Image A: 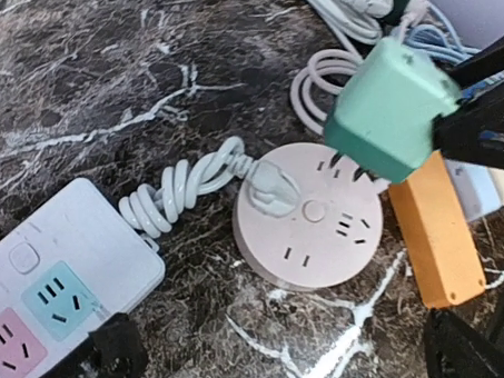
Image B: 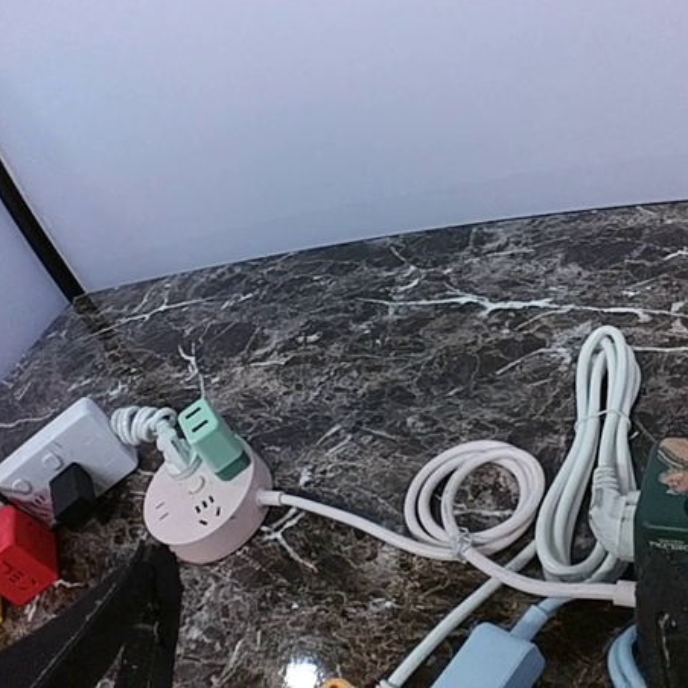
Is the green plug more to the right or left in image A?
right
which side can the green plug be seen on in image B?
left
